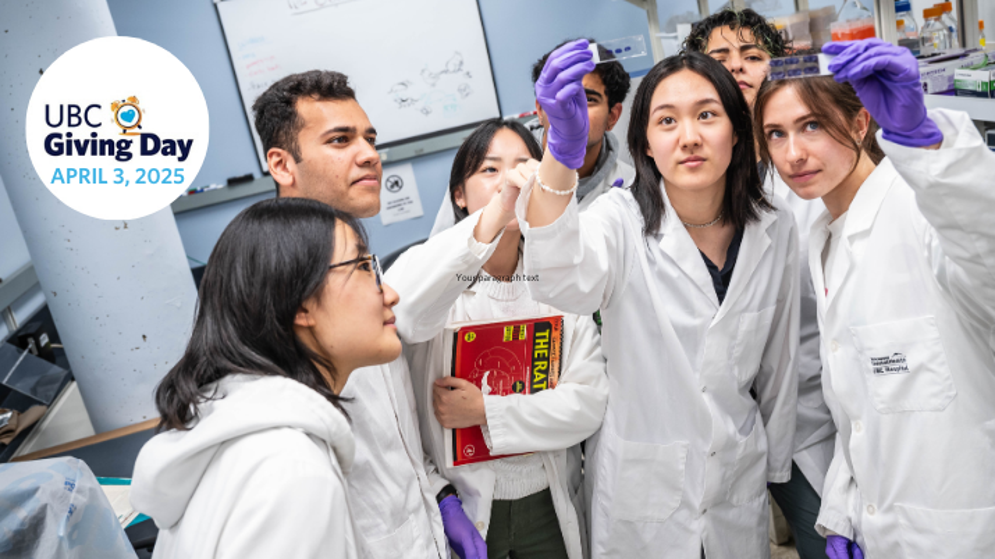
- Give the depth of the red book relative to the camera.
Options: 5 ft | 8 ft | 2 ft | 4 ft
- 5 ft
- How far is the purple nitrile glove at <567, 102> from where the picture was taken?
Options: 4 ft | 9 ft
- 4 ft
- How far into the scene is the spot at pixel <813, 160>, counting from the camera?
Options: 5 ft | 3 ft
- 5 ft
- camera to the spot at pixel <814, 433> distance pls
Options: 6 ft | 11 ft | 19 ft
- 6 ft
